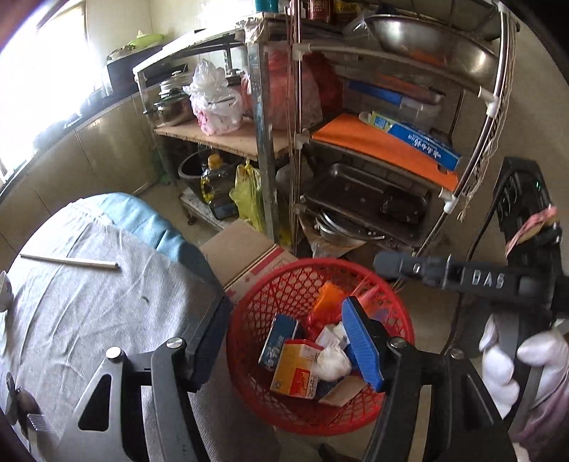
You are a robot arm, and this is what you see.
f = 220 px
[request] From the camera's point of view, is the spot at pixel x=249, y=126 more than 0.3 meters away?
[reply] Yep.
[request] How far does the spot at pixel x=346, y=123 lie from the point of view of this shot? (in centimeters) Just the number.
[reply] 42.0
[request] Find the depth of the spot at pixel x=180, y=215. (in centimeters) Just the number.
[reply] 119.6
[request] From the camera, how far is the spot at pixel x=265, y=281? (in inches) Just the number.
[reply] 11.5
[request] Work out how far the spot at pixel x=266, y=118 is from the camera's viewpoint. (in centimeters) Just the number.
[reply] 35.9
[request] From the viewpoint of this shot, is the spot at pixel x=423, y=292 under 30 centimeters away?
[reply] Nope.
